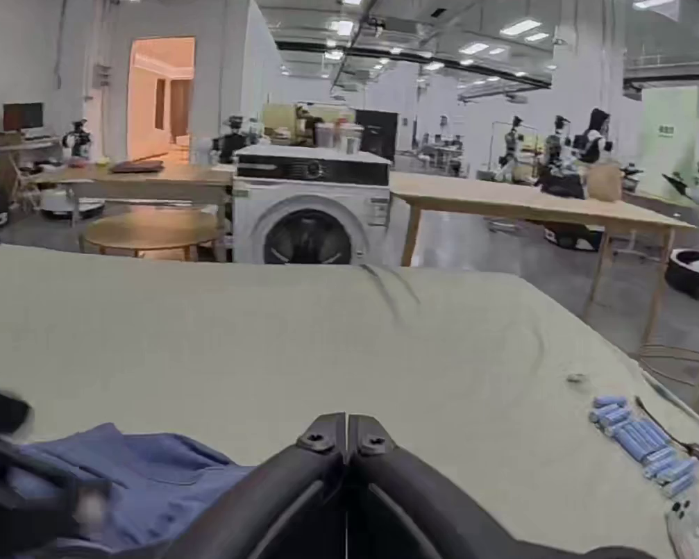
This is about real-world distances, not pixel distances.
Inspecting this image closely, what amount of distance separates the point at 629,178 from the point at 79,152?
5966mm

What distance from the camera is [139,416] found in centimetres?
47.0

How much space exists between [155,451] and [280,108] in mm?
7568

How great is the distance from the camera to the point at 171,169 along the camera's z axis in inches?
66.30

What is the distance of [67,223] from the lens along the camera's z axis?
3196mm

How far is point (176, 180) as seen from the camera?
1442mm

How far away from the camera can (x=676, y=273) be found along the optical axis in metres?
2.87

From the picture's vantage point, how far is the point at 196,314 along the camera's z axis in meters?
0.77

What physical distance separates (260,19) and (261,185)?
21.007 feet

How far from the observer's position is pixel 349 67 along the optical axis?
7610 millimetres

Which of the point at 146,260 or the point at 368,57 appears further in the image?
the point at 368,57

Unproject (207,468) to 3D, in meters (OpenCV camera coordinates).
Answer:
(-0.158, 0.214, 0.396)

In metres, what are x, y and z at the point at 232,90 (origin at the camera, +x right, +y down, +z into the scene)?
(-1.877, -2.995, 5.653)

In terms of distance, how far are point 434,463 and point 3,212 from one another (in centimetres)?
422.1

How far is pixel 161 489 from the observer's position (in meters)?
0.35

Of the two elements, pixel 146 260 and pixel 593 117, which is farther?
pixel 593 117

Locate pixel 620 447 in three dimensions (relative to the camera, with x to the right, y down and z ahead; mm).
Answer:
(403, 261, 472)

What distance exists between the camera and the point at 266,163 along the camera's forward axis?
1.39 m

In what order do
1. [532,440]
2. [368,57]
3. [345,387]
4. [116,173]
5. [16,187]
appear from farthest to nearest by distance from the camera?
[368,57] > [16,187] > [116,173] > [345,387] > [532,440]

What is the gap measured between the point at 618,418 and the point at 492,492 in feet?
0.92

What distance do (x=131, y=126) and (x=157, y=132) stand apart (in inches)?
19.10

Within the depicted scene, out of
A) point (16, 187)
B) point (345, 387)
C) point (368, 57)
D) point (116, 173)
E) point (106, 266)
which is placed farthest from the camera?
point (368, 57)

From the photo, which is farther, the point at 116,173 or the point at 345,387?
the point at 116,173
